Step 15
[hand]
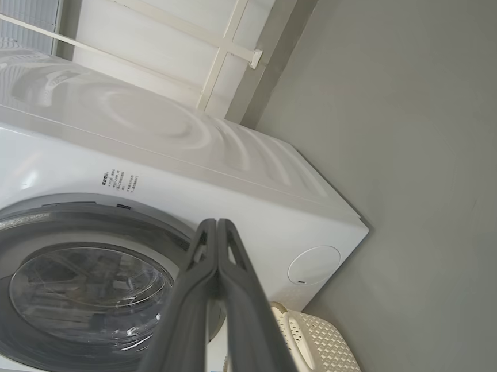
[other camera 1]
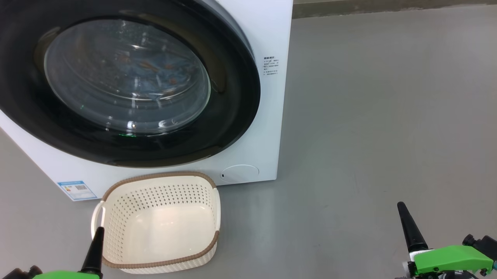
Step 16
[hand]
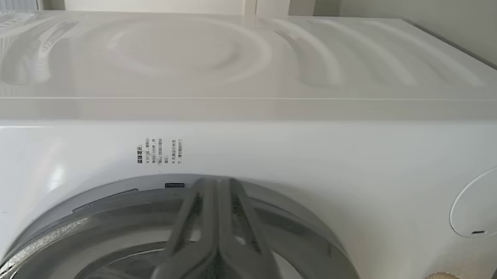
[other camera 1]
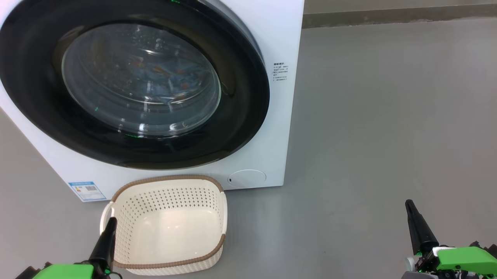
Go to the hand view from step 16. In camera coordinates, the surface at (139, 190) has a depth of 39.7 cm.
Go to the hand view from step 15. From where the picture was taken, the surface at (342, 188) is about 64.2 cm away.
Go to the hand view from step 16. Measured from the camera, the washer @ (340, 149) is 42.8 cm away.
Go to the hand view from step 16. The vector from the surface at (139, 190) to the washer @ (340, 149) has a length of 20.4 cm.
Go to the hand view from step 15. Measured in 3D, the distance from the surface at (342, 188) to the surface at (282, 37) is 58.9 cm.
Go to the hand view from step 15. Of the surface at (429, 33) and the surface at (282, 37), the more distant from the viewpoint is the surface at (282, 37).
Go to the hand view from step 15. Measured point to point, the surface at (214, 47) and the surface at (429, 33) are 71.4 cm apart.
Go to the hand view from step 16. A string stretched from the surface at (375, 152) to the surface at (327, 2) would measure 70.1 cm.
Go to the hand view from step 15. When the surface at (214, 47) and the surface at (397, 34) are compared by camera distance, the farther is the surface at (214, 47).
